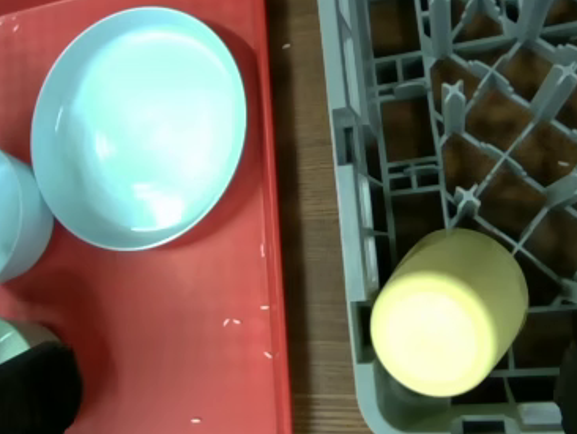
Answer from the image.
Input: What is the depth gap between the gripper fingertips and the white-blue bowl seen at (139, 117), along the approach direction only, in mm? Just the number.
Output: 313
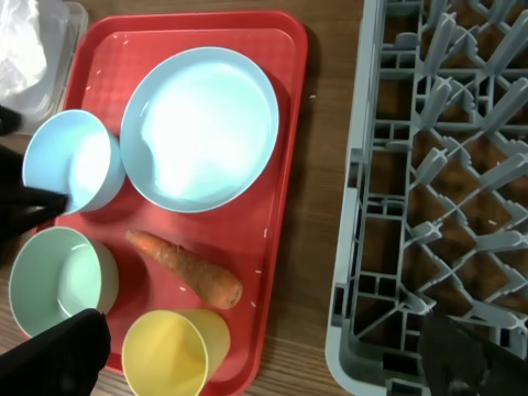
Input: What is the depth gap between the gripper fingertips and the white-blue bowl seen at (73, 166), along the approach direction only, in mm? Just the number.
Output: 342
